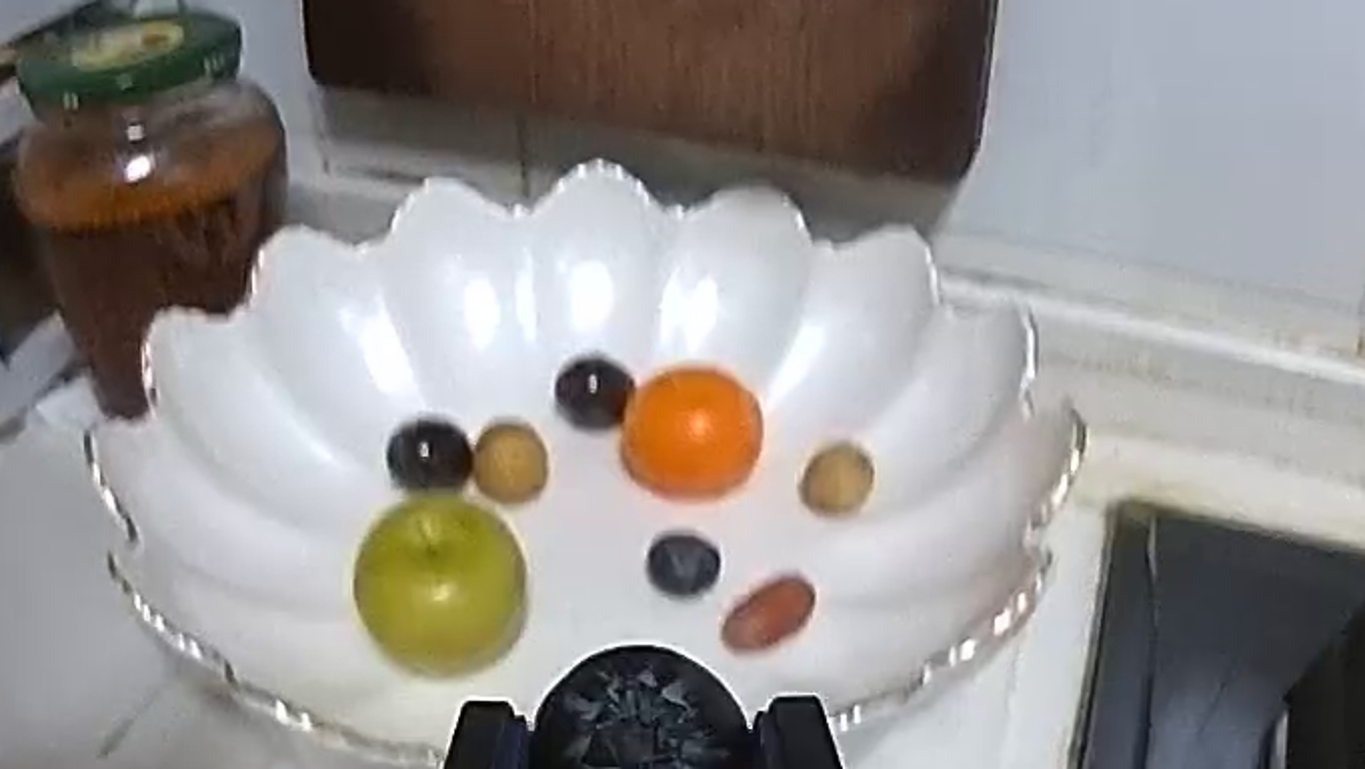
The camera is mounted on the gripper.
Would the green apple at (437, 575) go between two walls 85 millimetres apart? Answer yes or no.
Yes
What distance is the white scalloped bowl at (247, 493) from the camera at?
377 millimetres
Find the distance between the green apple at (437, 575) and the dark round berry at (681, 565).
77 millimetres
